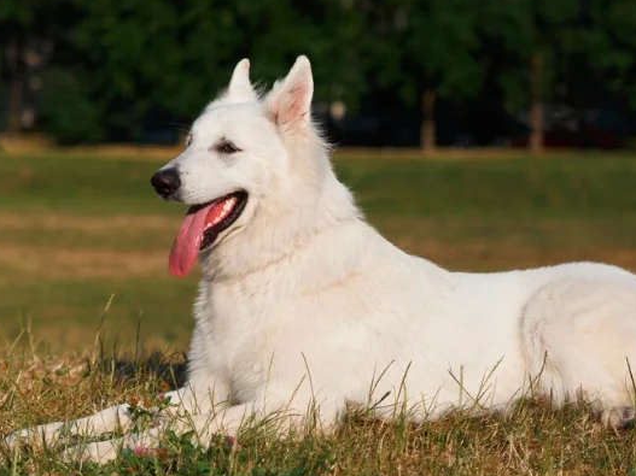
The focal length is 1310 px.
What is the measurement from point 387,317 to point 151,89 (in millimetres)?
48456

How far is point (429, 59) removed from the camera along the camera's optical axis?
52252 mm

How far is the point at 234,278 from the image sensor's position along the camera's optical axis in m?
6.53

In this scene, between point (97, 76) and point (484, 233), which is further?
point (97, 76)

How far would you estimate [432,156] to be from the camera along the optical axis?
47159 mm

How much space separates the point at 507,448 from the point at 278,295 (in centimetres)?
133

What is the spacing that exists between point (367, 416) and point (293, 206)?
1080 mm

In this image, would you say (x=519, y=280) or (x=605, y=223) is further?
(x=605, y=223)

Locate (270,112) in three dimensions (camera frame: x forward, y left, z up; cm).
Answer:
(648, 23, 62)

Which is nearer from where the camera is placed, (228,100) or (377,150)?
(228,100)

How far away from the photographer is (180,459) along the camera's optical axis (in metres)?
5.42

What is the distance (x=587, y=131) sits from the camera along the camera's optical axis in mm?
55092

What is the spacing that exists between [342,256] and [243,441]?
121cm

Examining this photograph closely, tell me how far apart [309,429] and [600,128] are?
52.7m

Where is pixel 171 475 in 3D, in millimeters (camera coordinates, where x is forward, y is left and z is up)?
(5326, 590, -961)

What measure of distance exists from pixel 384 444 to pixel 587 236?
75.2ft

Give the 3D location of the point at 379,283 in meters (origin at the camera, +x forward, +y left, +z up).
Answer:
(6.69, -0.31, -0.23)

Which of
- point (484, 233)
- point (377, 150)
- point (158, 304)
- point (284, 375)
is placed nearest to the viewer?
point (284, 375)

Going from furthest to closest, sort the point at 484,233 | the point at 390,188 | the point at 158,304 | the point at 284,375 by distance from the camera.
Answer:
the point at 390,188 > the point at 484,233 > the point at 158,304 > the point at 284,375

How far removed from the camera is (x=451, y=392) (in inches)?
262

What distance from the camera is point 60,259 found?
25196mm

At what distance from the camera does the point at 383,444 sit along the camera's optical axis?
5.89 metres

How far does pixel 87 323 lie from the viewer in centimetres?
1706
